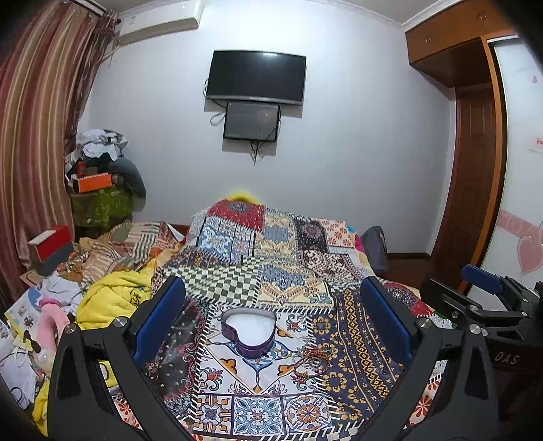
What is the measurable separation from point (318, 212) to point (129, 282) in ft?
4.98

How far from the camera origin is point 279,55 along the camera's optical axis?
1239mm

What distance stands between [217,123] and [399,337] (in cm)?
167.2

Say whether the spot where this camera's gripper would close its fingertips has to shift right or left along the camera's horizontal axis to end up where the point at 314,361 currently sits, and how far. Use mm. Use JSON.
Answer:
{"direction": "right", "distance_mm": 74}

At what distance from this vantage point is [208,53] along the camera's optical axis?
124.7 cm

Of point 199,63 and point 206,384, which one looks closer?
point 206,384

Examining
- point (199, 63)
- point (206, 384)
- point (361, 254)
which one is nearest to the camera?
point (206, 384)

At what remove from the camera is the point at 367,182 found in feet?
5.46

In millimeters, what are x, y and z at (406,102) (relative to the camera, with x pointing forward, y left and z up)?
(1428, -1261, 1093)

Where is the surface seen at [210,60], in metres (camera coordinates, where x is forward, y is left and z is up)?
(1.273, 0.501, 1.282)

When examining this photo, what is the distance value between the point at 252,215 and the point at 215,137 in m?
0.91

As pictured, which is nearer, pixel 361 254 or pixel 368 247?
pixel 361 254

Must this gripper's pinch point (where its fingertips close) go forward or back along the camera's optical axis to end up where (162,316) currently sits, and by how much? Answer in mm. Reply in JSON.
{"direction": "back", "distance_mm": 50}

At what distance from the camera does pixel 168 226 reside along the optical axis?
3.422 feet

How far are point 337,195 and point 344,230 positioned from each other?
78.6 cm

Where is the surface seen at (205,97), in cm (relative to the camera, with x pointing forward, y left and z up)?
(138.2, 52.8, 95.7)

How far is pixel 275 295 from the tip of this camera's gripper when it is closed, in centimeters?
33.7

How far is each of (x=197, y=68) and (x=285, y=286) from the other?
1.73m

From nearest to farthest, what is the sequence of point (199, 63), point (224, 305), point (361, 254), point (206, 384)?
1. point (206, 384)
2. point (224, 305)
3. point (361, 254)
4. point (199, 63)

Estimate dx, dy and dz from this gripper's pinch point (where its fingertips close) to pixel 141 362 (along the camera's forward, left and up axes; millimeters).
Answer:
(-75, 51, -22)

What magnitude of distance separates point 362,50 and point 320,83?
1.959 ft

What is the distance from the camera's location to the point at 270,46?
4.137 feet

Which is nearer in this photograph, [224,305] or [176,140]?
[224,305]

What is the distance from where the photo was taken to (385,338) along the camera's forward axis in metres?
0.08

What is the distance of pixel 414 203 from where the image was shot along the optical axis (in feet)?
5.74

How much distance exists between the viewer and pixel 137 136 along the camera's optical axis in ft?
4.66

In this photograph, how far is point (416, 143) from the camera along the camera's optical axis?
1555 mm
